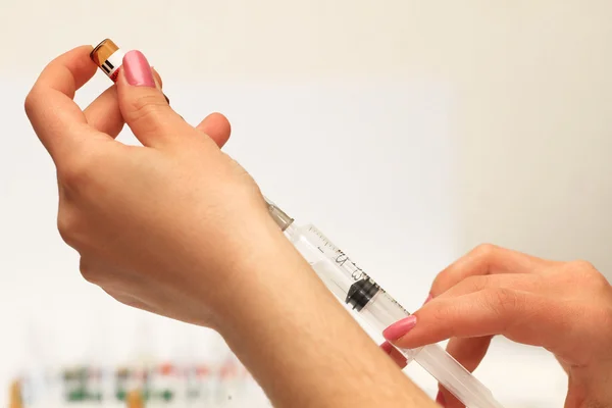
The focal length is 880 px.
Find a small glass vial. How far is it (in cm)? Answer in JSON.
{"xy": [108, 58], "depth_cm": 39.9}
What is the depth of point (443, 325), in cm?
42.4
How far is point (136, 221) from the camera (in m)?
0.347
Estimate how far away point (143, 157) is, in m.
0.349
